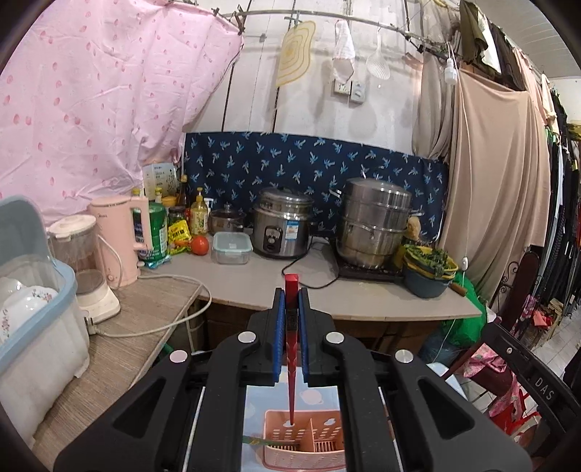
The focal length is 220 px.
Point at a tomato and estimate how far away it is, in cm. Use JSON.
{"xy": [200, 244], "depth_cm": 82.4}
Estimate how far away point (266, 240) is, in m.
0.867
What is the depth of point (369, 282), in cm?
81.5
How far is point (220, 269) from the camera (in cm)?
76.5
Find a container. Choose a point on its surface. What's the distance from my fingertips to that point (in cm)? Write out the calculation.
Where the fingertips would meet: at (290, 293), depth ≈ 13.1 cm
Container: at (231, 248), depth ≈ 79.0 cm
Ahead = object depth − fingertip depth = 79.0 − 13.1 = 65.9 cm
Right of the fingertips ≈ -21.8 cm
Down from the fingertips ≈ 1.1 cm
Distance = √(ahead² + right² + down²) = √(65.9² + (-21.8)² + 1.1²) = 69.4 cm
